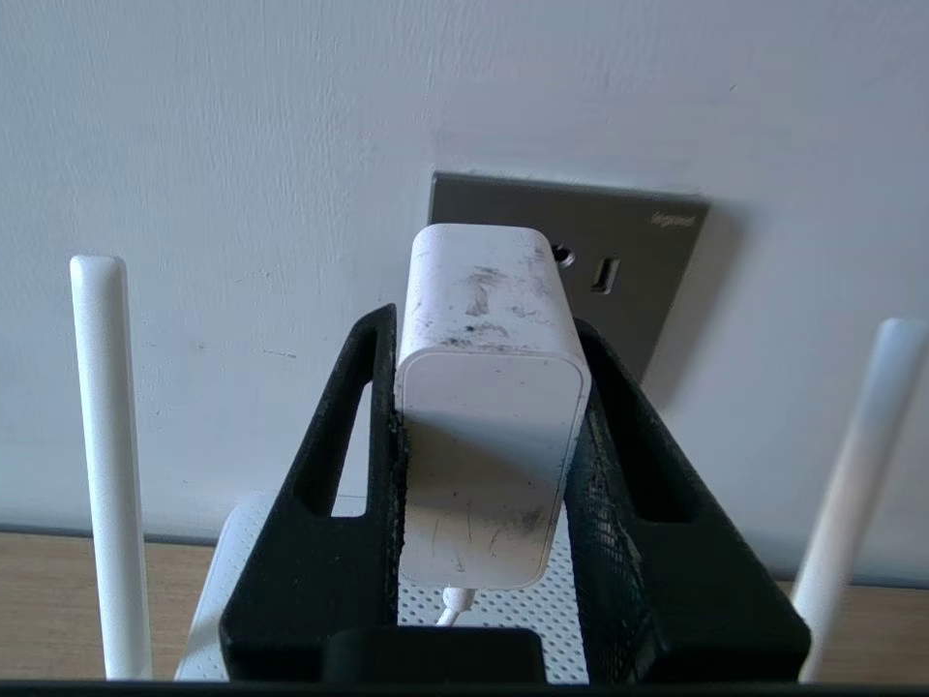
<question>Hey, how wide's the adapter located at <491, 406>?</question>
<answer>1in.</answer>
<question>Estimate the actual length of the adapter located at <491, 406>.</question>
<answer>3in.</answer>
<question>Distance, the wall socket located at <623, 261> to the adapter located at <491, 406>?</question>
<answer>5in.</answer>
